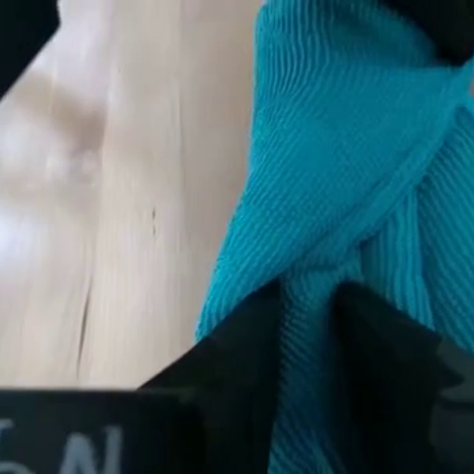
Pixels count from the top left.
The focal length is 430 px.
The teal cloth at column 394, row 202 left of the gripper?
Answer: No.
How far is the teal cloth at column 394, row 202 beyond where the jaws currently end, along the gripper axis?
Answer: 13 mm.
